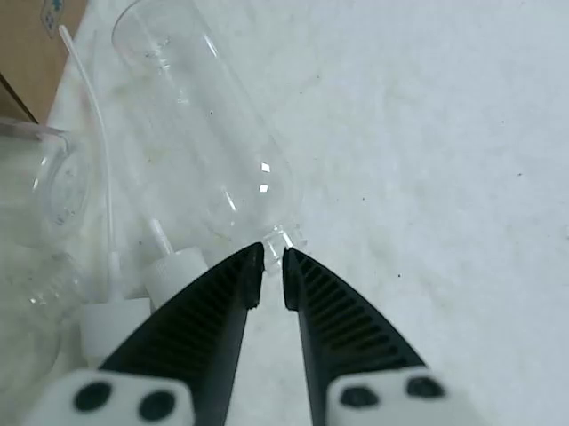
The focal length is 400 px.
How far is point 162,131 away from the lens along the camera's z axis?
18.3 cm

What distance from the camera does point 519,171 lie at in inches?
8.21

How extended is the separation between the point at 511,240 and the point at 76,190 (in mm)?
198

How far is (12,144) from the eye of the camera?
169mm

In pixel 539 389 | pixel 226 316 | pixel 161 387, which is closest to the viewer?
pixel 161 387

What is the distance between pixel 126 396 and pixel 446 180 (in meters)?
0.17

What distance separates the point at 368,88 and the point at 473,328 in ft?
0.42

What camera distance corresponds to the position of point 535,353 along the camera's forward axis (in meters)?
0.18

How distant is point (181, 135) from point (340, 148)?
0.07 m

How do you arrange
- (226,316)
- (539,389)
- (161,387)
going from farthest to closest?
(539,389) → (226,316) → (161,387)

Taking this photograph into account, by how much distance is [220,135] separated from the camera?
0.615 ft

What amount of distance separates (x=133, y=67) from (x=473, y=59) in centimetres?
18.5

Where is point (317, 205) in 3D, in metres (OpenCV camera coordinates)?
(0.012, -0.004, 0.183)

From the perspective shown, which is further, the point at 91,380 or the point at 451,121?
the point at 451,121

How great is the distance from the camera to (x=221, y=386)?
0.09 metres

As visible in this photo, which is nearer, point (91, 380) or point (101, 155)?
point (91, 380)

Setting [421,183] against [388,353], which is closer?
[388,353]

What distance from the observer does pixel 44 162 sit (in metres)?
0.17

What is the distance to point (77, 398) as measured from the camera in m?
0.07

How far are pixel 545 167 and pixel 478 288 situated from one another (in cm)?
8.2

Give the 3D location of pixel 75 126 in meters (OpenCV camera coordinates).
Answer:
(-0.095, -0.038, 0.177)

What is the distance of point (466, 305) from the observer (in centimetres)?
17.8

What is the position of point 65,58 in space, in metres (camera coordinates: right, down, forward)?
(-0.104, -0.071, 0.183)
